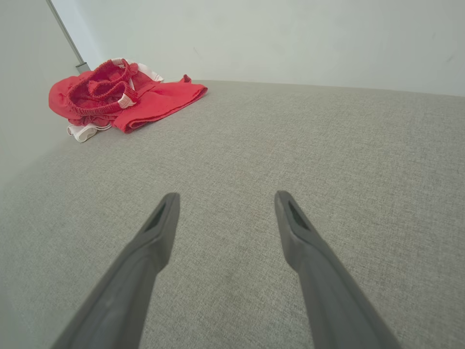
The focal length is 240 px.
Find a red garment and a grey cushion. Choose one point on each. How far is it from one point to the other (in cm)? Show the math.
Red garment: at (111, 95), depth ≈ 38.8 cm
Grey cushion: at (408, 168), depth ≈ 19.6 cm
Gap across the image ≈ 38.0 cm
Depth gap = 38.8 - 19.6 = 19.2 cm
Total distance = √(gap across the image² + depth gap²) = √(38.0² + 19.2²) = 42.6 cm
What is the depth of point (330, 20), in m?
0.451
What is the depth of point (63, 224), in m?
0.267
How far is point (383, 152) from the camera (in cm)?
21.6
